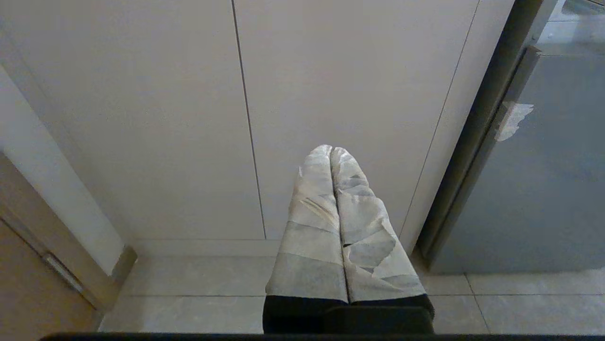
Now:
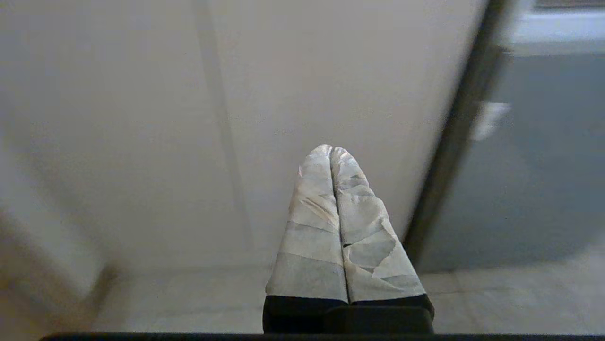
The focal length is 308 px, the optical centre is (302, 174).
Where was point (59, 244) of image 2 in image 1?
[87, 223]
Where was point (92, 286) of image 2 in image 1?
[115, 266]
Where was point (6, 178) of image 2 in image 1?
[45, 158]
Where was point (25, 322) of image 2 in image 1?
[56, 293]
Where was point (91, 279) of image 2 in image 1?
[115, 258]
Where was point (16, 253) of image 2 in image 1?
[50, 228]
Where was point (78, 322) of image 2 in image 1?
[101, 298]
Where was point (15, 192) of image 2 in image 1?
[52, 172]
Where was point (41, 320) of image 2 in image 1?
[69, 292]
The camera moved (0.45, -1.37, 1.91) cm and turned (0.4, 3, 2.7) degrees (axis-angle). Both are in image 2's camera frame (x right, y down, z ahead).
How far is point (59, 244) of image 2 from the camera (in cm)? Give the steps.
Match in image 1: (87, 223)
Lens distortion: small
With the camera's turn undone = (87, 223) rotated by (-0.4, -3, -2.7) degrees = (65, 238)
Shift in x = 65 - 59 = 6 px, too small to triangulate
Depth ~ 88.8 cm
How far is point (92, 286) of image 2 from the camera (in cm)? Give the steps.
Match in image 1: (115, 266)
Lens distortion: small
With the camera's turn undone = (115, 266) rotated by (-0.4, -3, -2.7) degrees = (97, 281)
Shift in x = 97 - 92 = 5 px, too small to triangulate
Depth ~ 101.1 cm
